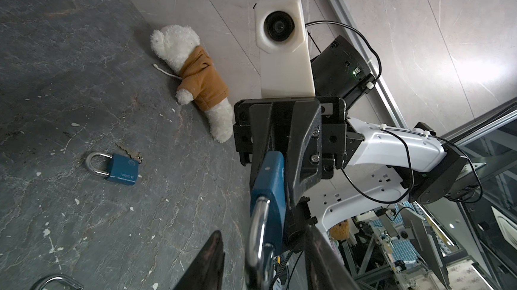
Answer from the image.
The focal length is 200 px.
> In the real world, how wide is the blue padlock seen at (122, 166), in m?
It's about 0.03 m across.
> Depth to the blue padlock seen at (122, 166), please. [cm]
The depth is 28 cm.
